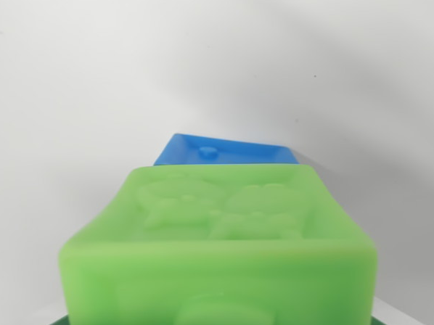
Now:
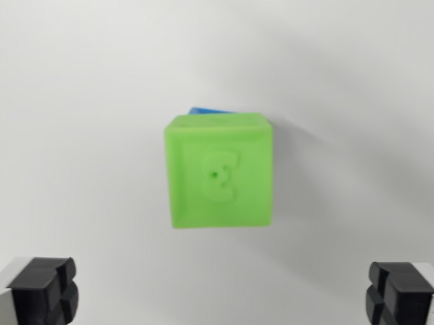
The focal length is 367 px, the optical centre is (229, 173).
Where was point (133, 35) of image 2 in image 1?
[67, 10]
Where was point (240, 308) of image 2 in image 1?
out of view
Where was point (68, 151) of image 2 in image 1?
out of view
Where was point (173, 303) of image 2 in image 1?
out of view
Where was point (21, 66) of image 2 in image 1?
out of view
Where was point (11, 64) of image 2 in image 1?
out of view
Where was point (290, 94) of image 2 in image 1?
[343, 112]
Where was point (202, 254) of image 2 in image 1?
out of view
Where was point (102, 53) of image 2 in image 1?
[15, 42]
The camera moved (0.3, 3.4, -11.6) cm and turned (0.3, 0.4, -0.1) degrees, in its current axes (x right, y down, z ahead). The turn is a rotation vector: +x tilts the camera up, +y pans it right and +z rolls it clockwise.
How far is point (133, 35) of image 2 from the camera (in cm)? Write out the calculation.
Match in image 1: (67, 10)
Lens distortion: small
With the camera's turn undone = (67, 10) rotated by (-0.3, -0.4, 0.1) degrees = (65, 12)
Parallax in x = 65 - 133 = -68 px
Pixels from centre = 65 - 229 = -164 px
Depth = (focal length · move right - pixels from centre · move ahead) / parallax = (367 · 0.3 - (-164) · (-11.6)) / (-68) = (110.1 - 1902.4) / (-68) = -1792.3 / (-68) = 26.4 cm
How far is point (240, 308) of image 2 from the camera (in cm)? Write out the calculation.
Match in image 1: out of view, so can't triangulate
Depth ≈ 33.0 cm
